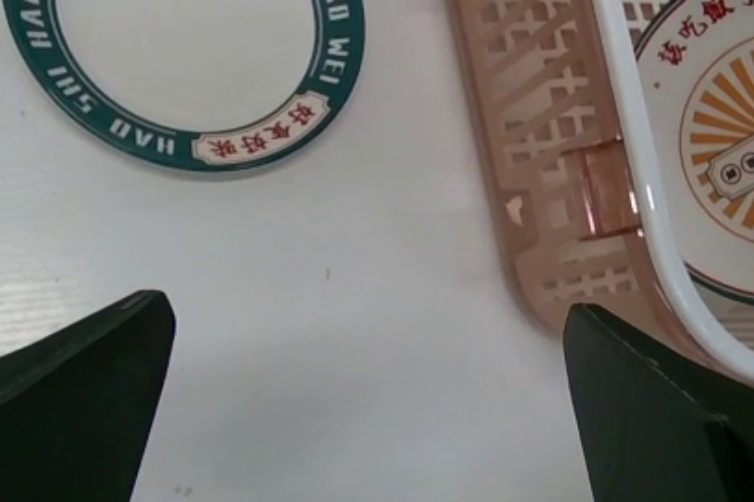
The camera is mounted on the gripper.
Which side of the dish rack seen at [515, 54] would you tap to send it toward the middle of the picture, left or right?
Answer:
Right
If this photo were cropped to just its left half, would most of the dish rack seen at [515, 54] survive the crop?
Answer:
No
